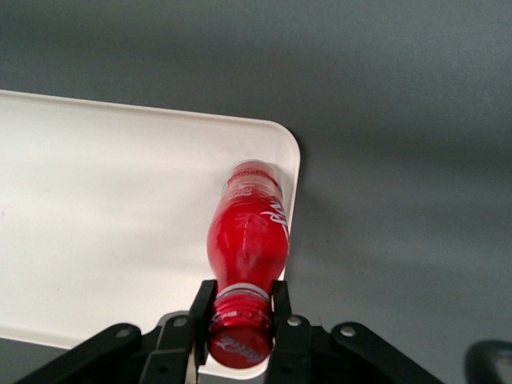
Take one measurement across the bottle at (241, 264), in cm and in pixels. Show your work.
Physical size ≈ 3.7 cm
Edge pixels: (210, 264), (284, 264)
Size in pixels = 284 - 210 = 74 px
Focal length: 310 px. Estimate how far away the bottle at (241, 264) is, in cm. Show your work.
Distance from the camera = focal length × physical size / size in pixels = 310 × 3.7 / 74 = 15.5 cm
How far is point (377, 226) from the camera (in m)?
0.296
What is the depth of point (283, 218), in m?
0.169
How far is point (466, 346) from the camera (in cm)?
30.6
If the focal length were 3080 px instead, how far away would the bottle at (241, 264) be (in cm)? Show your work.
Distance from the camera = focal length × physical size / size in pixels = 3080 × 3.7 / 74 = 154.0 cm
